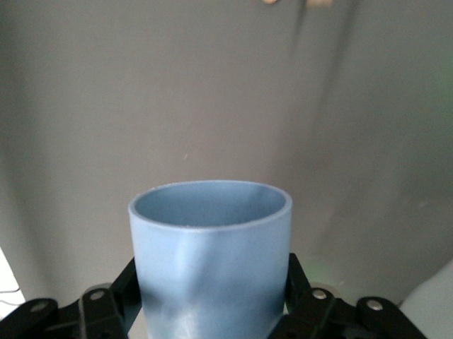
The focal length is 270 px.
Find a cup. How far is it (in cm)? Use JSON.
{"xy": [211, 239], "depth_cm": 9.6}
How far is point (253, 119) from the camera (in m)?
0.501
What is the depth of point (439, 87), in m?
0.450
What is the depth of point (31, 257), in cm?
74.5
